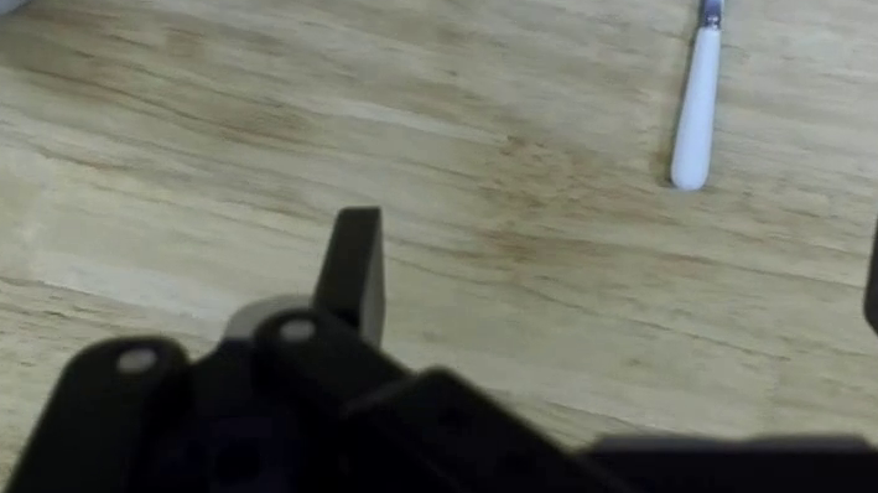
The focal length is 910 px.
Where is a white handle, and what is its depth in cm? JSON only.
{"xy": [696, 122], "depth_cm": 33.0}
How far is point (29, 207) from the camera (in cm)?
34.6
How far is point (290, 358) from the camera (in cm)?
11.0
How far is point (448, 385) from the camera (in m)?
0.097
